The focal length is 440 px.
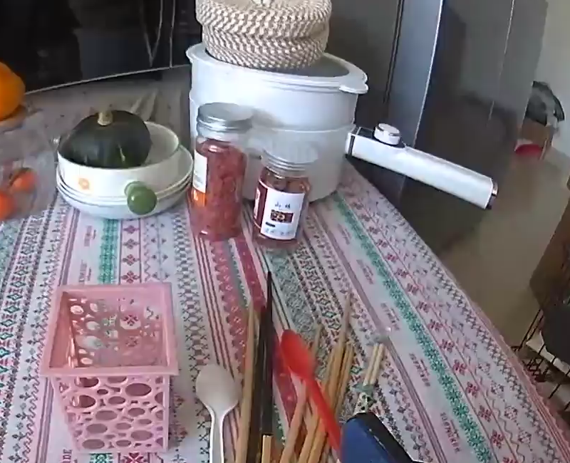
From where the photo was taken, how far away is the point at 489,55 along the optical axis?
80.6 cm

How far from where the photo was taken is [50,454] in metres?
0.244

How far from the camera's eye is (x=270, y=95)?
47.7 centimetres

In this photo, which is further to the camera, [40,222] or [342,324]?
[40,222]

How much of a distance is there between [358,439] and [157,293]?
206 mm

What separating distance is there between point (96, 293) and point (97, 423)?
86mm

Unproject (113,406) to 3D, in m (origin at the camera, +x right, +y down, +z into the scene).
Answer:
(-0.099, 0.104, 0.229)

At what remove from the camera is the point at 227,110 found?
443 millimetres

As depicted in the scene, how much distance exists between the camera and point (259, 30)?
43.2cm

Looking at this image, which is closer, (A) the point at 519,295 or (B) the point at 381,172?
(B) the point at 381,172

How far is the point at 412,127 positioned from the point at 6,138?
0.592 metres

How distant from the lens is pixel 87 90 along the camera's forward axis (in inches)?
23.71

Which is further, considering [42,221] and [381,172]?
[381,172]

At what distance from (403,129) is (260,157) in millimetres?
324

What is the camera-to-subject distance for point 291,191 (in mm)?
455

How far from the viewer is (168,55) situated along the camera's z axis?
65.3 cm

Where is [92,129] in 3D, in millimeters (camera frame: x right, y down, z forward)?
(-215, -124, 464)

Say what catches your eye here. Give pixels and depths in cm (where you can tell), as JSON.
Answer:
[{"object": "pink perforated basket", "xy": [112, 363]}, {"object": "green squash", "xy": [107, 142], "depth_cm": 45.9}, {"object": "white pot", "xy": [274, 110], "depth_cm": 48.6}, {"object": "fridge", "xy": [467, 25], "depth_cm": 66.8}, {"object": "microwave", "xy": [46, 11], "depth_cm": 47.6}, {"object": "red spoon", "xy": [310, 388], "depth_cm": 33.1}]
